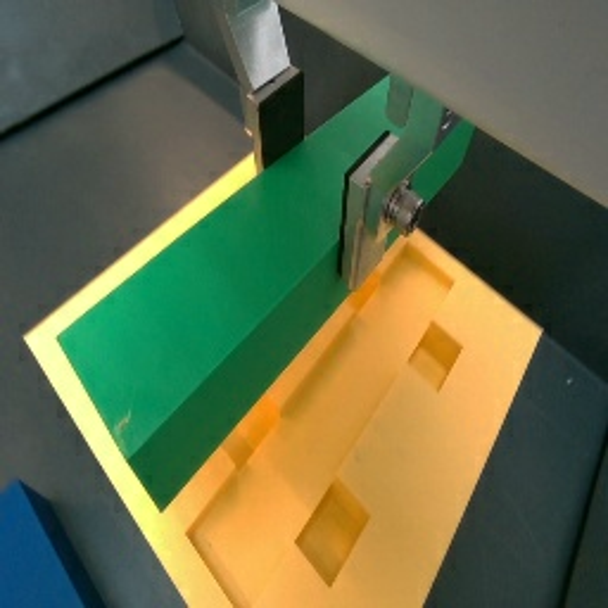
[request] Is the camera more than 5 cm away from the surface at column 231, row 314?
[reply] Yes.
